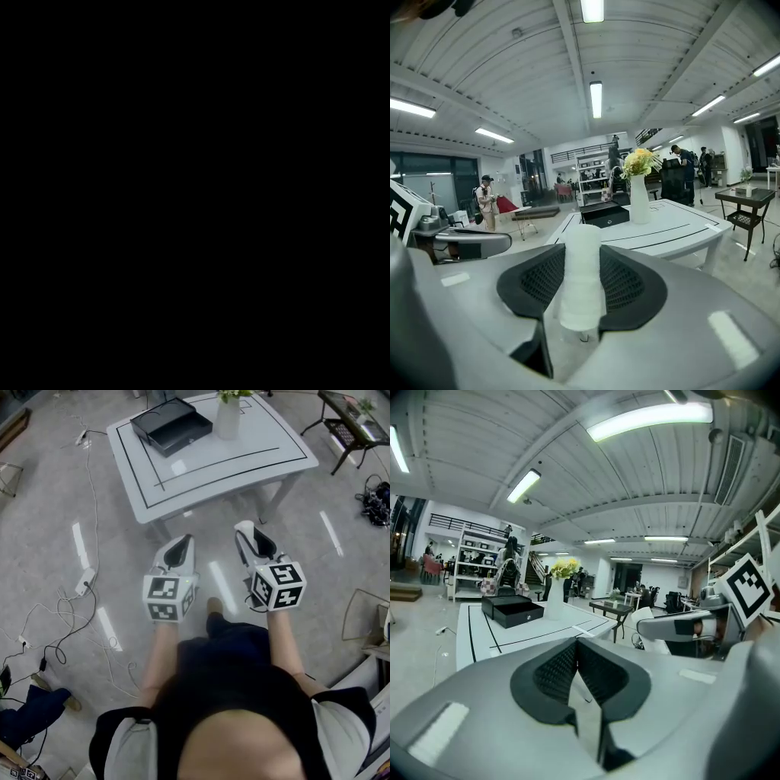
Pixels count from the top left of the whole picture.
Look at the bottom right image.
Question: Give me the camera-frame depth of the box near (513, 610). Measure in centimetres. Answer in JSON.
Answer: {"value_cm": 55.7}

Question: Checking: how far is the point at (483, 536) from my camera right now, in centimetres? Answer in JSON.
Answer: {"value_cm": 229.3}

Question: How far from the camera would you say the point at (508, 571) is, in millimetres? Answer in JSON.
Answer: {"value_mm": 1529}

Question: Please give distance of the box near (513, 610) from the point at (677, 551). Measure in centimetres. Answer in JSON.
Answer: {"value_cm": 576.5}

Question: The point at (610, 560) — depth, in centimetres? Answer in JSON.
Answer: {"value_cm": 512.4}

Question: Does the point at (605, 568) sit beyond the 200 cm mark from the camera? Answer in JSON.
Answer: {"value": true}

